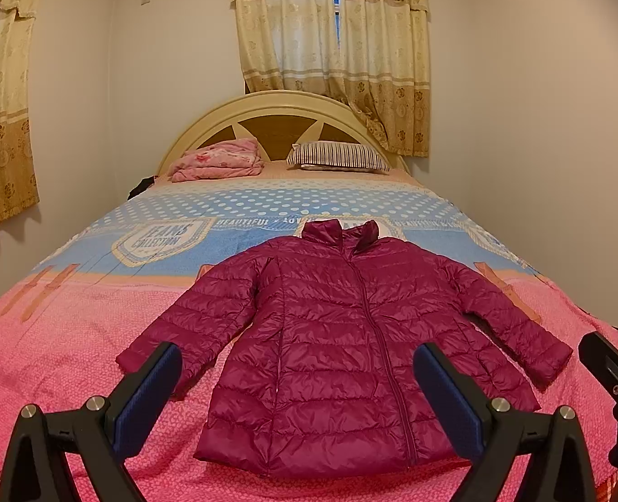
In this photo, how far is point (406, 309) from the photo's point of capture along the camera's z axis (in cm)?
45.4

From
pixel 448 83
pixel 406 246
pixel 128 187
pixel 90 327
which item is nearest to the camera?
pixel 90 327

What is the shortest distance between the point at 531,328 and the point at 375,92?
1920 mm

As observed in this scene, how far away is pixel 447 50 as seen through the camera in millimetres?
1615

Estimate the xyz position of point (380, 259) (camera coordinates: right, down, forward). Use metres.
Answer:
(0.161, 0.018, 0.616)

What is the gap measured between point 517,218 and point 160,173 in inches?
105.20

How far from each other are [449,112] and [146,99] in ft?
8.004

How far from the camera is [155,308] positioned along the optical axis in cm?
47.7

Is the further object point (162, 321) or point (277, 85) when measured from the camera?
point (277, 85)

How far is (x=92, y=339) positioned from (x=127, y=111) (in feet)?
7.342

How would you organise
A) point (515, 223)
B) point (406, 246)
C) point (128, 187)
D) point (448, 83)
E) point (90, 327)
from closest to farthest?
point (90, 327) < point (406, 246) < point (515, 223) < point (448, 83) < point (128, 187)

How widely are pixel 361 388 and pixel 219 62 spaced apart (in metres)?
2.229

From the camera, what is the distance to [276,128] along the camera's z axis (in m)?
1.880

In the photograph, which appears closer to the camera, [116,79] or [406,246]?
[406,246]

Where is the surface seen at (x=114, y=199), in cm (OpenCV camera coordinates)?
(-170.1, -47.4, 200.3)

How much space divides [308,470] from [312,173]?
62.17 inches

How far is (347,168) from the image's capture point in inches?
66.27

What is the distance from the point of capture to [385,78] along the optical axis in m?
1.701

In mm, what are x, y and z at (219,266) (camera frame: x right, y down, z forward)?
(-185, 32, 561)

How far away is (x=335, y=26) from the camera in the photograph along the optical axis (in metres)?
1.555

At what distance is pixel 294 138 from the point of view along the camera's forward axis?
191.9 cm

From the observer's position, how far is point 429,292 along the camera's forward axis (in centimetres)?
47.7
